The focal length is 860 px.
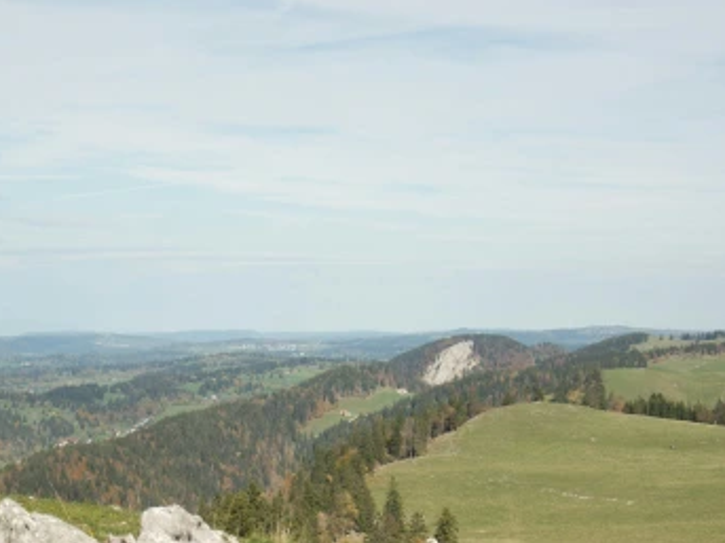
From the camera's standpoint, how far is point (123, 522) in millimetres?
21101

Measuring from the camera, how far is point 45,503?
21.4 meters

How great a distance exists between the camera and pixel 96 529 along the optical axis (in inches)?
758

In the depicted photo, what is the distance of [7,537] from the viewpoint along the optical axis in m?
14.8

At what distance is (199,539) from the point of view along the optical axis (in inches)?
645

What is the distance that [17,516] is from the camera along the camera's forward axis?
49.9 ft

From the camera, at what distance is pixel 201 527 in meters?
17.4

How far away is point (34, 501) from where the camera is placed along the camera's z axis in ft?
70.8
